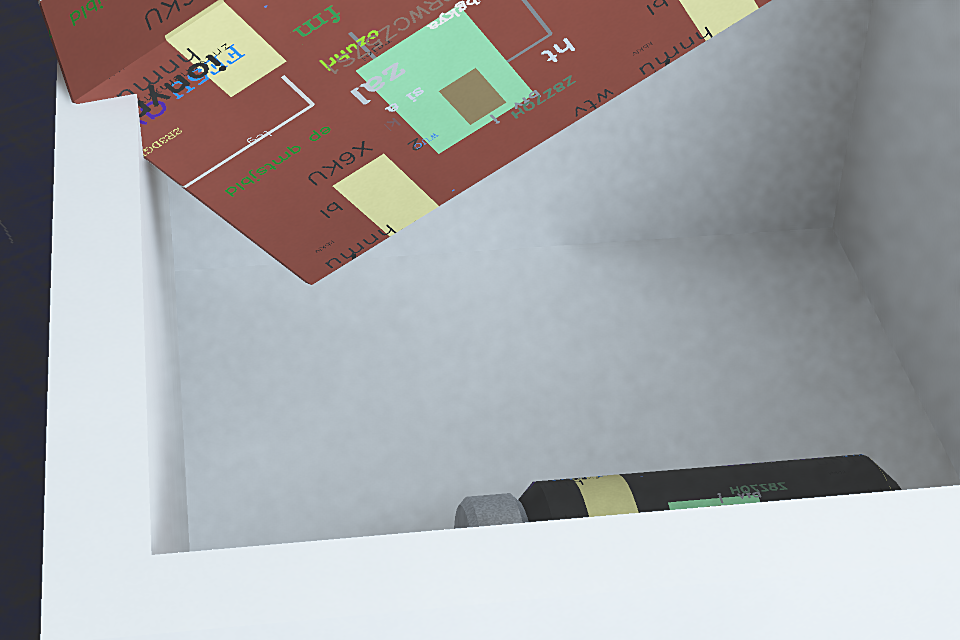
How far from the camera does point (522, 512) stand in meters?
0.490

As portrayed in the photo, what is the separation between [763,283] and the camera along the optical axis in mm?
665

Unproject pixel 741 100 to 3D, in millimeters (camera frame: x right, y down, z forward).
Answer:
(88, -74, 652)

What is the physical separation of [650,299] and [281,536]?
0.164m

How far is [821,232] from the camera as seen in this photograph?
689mm

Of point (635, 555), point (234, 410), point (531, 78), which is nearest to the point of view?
point (635, 555)

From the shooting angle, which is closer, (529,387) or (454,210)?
(529,387)

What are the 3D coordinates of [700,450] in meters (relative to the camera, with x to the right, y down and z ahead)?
(0.068, 0.040, 0.597)

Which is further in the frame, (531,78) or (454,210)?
(454,210)

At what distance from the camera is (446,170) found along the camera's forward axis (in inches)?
15.45

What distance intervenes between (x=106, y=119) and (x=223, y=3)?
0.094ft

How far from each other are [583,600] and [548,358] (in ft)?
1.245

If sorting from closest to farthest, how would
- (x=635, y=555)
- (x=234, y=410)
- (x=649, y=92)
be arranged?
(x=635, y=555), (x=234, y=410), (x=649, y=92)

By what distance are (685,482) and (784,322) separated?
6.48 inches

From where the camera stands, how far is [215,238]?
0.654 metres

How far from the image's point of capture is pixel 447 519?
0.569 meters

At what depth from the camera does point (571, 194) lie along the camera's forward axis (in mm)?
665

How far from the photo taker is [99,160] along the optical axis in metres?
0.324

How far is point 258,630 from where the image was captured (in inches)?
9.64

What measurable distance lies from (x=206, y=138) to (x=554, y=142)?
30.4cm

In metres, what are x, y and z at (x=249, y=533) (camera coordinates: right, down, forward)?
(-0.067, 0.062, 0.562)

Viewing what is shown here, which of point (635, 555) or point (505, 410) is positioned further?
point (505, 410)

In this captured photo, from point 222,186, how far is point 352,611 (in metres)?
0.143
